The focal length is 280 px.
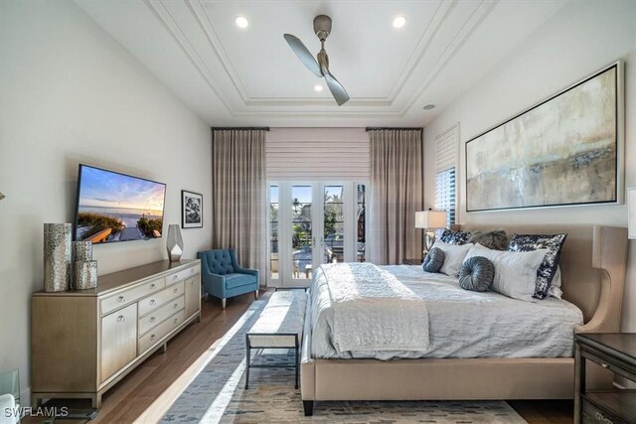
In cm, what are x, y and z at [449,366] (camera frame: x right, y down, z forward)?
(92, 108, 194)

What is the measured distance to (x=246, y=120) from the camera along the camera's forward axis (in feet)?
16.1

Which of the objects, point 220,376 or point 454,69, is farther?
point 454,69

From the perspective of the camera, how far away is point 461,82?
3570 millimetres

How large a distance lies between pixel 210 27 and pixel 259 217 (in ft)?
10.3

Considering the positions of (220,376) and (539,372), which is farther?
(220,376)

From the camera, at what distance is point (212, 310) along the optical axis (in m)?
4.13

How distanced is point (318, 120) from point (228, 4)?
260cm

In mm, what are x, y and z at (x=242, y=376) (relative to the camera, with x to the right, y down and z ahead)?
(-651, 1432, 2420)

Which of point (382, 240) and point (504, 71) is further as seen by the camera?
point (382, 240)

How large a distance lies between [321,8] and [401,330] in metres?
2.72

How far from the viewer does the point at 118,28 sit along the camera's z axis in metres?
2.58

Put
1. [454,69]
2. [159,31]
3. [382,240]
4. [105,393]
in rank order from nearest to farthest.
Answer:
[105,393] < [159,31] < [454,69] < [382,240]

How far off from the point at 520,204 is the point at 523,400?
1.70m

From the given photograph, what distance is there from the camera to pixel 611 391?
160 centimetres

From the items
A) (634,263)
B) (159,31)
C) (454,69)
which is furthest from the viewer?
(454,69)

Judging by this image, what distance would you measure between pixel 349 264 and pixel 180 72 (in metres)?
3.09

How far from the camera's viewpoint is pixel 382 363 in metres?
1.95

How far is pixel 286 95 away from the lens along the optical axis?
418 cm

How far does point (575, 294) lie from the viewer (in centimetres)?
219

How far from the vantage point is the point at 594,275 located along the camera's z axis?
6.73 feet

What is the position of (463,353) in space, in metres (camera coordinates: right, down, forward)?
(1.03, 1.00, 1.97)

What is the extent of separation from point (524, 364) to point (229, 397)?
216 centimetres
